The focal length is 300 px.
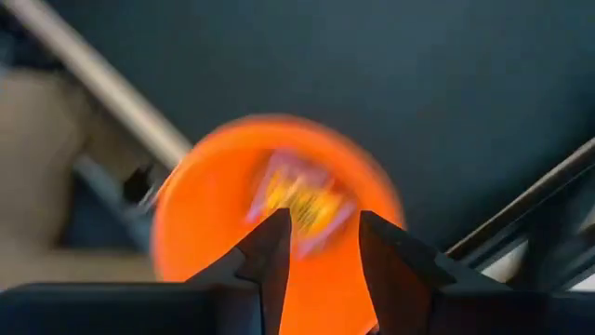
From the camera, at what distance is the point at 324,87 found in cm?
26.8

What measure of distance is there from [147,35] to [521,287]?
408 mm

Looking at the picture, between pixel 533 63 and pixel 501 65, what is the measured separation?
0.023m

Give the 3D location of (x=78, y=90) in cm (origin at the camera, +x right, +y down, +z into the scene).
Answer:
(-23.3, -8.1, 31.2)

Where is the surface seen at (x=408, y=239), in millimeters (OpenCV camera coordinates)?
(28, 19, 79)

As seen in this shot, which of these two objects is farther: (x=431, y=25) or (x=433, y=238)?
(x=433, y=238)

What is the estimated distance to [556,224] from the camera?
0.804 feet

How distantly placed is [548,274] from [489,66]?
179 millimetres

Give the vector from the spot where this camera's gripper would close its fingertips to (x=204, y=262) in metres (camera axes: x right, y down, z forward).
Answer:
(-0.081, 0.051, 0.112)

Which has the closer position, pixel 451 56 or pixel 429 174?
pixel 451 56

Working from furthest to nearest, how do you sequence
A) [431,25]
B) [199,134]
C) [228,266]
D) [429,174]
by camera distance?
1. [199,134]
2. [429,174]
3. [431,25]
4. [228,266]

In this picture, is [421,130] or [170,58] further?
[170,58]

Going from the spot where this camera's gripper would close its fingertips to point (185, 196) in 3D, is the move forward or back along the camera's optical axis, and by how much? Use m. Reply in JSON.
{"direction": "forward", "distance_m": 0.091}

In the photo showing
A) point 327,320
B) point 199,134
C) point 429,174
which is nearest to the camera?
point 327,320

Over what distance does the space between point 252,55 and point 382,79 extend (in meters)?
0.118

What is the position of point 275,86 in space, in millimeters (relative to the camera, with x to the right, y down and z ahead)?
(-23, -75, 275)

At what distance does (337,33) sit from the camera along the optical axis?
25.7 cm

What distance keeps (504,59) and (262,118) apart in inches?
8.17

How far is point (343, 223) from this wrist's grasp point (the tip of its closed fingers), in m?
0.156

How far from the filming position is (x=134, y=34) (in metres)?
0.288

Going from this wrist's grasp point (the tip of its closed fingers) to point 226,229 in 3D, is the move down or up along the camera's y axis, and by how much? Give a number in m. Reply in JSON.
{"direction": "down", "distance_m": 0.033}

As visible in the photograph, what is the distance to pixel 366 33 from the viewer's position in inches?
9.94

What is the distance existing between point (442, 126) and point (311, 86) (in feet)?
0.388

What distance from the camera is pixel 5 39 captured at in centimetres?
31.4

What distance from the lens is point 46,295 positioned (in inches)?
1.41

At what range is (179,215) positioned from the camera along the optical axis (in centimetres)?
20.0

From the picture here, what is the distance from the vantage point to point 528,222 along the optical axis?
0.253 meters
